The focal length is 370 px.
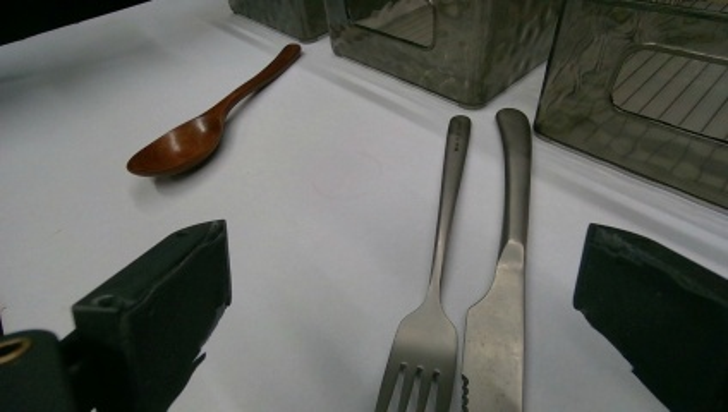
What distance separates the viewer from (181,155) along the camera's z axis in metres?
0.227

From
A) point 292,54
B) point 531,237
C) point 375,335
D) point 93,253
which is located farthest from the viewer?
point 292,54

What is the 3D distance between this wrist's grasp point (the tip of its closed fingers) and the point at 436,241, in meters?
0.061

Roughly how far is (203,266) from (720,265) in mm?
186

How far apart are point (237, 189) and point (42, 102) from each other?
0.821 ft

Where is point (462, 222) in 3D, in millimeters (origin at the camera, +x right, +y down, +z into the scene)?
(47, 8, 176)

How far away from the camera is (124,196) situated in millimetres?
221

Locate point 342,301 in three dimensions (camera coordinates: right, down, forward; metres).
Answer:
(-0.009, 0.040, 0.155)

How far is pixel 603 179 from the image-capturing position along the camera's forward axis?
0.602 ft

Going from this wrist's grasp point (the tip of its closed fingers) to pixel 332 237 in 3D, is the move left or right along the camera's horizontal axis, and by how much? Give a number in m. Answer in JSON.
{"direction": "left", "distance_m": 0.024}

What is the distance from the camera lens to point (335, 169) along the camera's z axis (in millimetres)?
214

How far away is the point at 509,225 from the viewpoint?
16.8 centimetres

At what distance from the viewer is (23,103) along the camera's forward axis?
0.325m

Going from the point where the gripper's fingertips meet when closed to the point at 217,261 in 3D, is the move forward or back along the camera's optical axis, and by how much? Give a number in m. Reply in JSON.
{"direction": "back", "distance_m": 0.035}

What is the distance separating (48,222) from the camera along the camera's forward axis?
0.213 m

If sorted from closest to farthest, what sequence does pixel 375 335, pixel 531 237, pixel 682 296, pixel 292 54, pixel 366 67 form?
pixel 682 296 < pixel 375 335 < pixel 531 237 < pixel 366 67 < pixel 292 54

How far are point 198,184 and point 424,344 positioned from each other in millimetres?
159

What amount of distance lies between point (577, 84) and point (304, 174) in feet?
0.482

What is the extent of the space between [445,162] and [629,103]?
0.392ft

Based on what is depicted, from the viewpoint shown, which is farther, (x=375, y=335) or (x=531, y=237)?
(x=531, y=237)

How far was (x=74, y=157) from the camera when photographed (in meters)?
0.256

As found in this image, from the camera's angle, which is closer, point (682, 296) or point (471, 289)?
point (682, 296)

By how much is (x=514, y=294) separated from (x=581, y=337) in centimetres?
2.6

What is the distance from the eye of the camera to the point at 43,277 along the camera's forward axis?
18.5 cm

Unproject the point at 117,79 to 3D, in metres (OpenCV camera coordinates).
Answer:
(-0.222, -0.114, 0.335)

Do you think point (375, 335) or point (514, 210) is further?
point (514, 210)

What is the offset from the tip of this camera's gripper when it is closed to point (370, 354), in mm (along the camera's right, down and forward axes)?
(-6, 49, 26)
